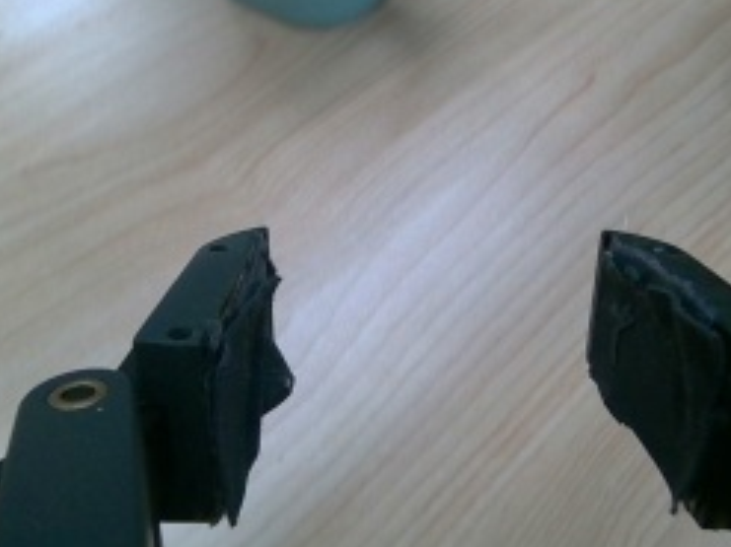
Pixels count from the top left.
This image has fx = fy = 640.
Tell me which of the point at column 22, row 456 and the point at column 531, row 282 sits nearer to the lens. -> The point at column 22, row 456
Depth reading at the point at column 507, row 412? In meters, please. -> Approximately 0.192 m
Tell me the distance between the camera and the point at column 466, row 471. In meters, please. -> Approximately 0.184 m
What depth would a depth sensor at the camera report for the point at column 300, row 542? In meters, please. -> Approximately 0.171 m
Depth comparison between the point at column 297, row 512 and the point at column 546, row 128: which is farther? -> The point at column 546, row 128
